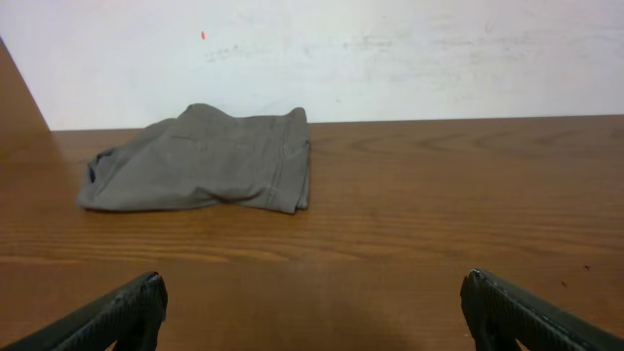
* **TCP lateral offset to the shorts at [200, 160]:** Left 0.158 m
* **the shorts forward separation from the gripper tips along the tool axis:** 0.333 m
